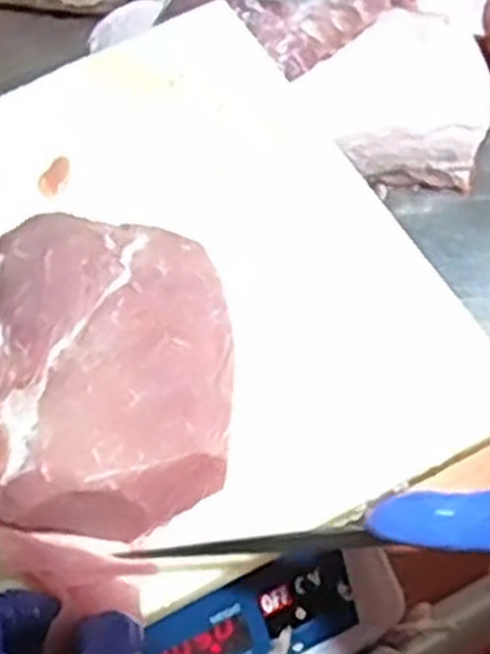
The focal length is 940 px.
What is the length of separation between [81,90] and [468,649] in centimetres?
39.1

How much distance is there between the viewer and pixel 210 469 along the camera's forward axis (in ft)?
1.263

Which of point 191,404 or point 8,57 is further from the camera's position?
point 8,57

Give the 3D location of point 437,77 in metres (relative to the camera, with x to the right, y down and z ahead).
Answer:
(0.134, -0.172, 0.700)

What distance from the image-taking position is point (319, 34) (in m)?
0.685

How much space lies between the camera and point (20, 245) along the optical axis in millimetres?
429

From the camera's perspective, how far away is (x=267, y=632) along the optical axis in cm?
49.6

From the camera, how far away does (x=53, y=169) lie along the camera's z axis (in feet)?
1.690

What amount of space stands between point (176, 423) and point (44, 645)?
104 mm

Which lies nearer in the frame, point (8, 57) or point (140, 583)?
point (140, 583)

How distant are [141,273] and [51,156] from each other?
0.128 m

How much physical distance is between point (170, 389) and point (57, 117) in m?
0.210

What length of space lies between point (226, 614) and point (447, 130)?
39.1 centimetres

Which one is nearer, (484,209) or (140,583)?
(140,583)

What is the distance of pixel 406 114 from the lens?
27.41 inches

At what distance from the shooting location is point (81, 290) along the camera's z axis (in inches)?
16.37

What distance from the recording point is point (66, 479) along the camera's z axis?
359mm

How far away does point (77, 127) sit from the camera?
52.6cm

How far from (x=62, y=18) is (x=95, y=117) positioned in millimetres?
321

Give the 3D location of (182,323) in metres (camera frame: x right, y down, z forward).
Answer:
(-0.028, -0.001, 0.413)

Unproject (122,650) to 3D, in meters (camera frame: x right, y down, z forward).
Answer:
(-0.046, 0.122, 0.340)
